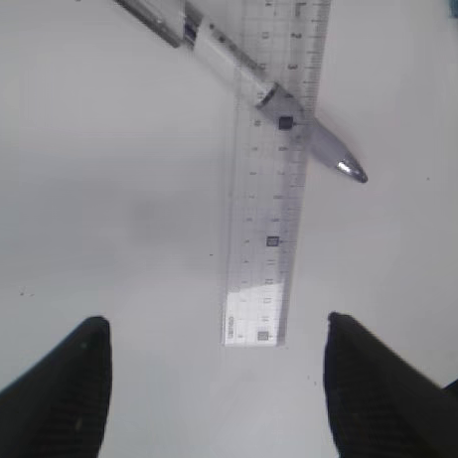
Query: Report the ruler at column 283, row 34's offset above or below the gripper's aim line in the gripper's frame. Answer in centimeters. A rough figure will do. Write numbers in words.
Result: seven centimetres up
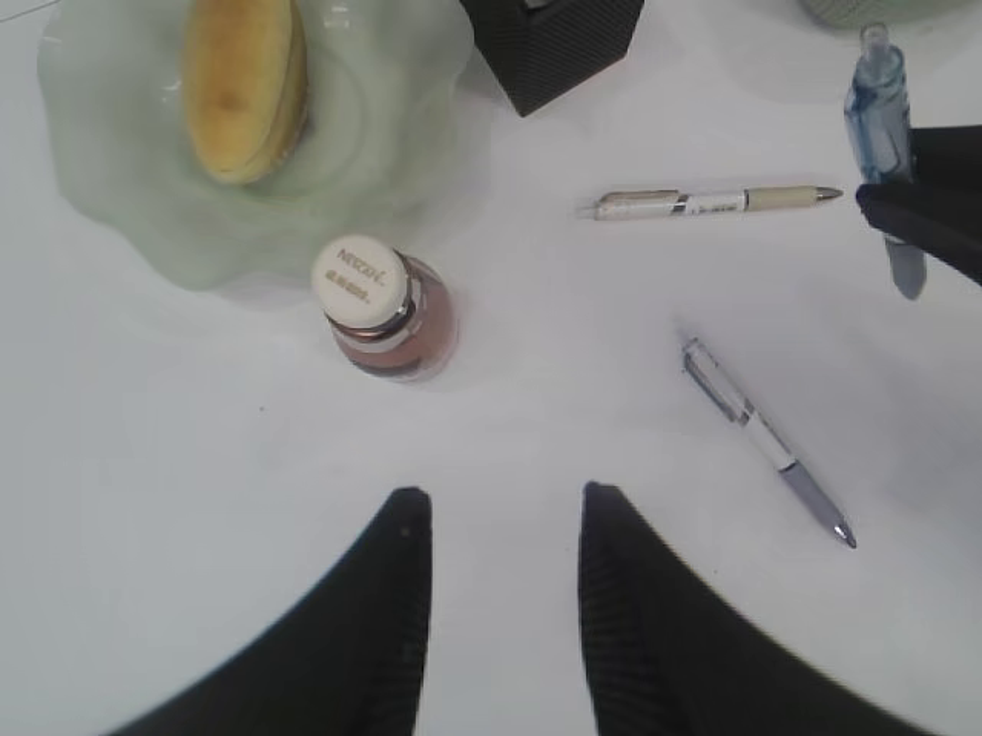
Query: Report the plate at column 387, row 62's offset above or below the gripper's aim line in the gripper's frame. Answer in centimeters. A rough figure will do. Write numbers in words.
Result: seven centimetres up
